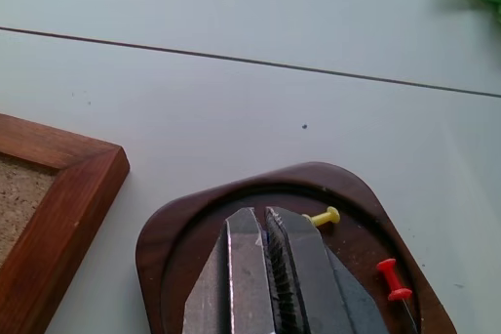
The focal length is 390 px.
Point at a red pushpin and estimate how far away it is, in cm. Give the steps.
Position in the image: (401, 292)
Edges: (387, 260), (401, 299)
Span in pixels = sqrt((401 - 387)^2 + (299 - 260)^2) = 41 px
Real span ≈ 1.4 cm
Depth = focal length * real span / span in pixels = 390 * 1.4 / 41 = 13.3 cm
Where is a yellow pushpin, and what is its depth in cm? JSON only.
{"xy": [331, 215], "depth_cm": 14.4}
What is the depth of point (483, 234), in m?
0.155
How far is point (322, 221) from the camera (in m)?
0.144
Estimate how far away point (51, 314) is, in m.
0.138
